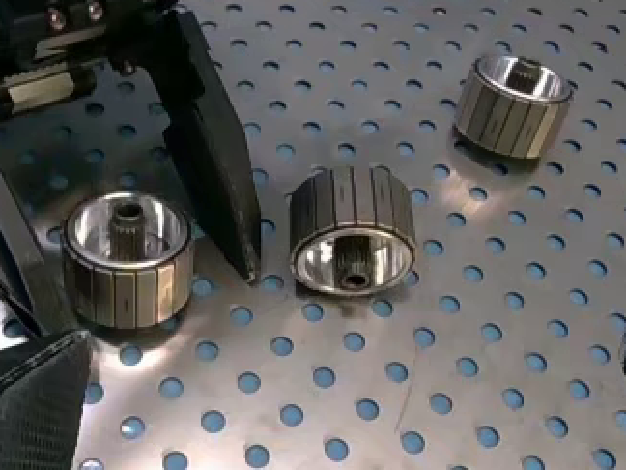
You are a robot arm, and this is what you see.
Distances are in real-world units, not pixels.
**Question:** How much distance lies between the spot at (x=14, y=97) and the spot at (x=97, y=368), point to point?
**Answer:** 7.6 centimeters

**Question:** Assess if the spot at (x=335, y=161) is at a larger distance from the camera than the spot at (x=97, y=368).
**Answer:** yes

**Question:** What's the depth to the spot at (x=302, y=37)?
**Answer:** 29.5 centimeters

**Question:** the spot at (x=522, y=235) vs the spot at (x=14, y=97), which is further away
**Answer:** the spot at (x=522, y=235)

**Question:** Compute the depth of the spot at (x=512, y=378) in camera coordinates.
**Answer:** 22.3 centimeters

